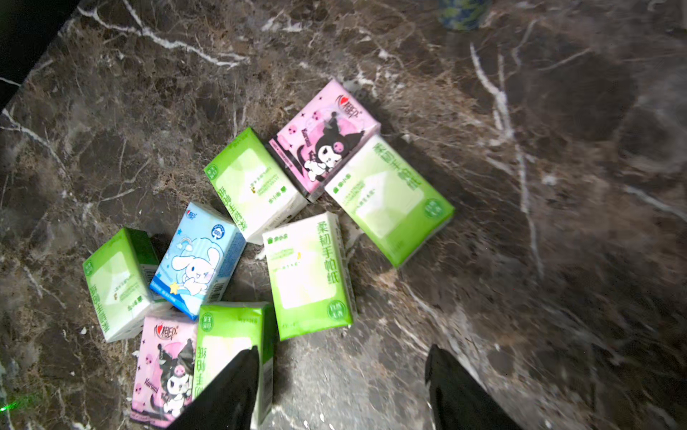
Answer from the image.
From which side should air be blown at the blue pack at column 196, row 267 to move it toward the photo's middle, right or left?
A. left
B. right
A.

If the blue pack at column 196, row 267 were shoved straight toward the green-and-white pack at column 387, row 197, which way would it slide in the camera's view, right or left?
A. left
B. right
B.

If a vertical crop line were drawn between the lime-green pack at column 234, row 326 and the green-and-white pack at column 387, row 197, which side, right or left, should you keep to retain the lime-green pack at column 234, row 326?
A. right
B. left
B.

Which of the blue pack at column 196, row 267 or the green-and-white pack at column 387, row 197 leaves more empty space between itself and the bottom of the image?
A. the blue pack
B. the green-and-white pack
B.

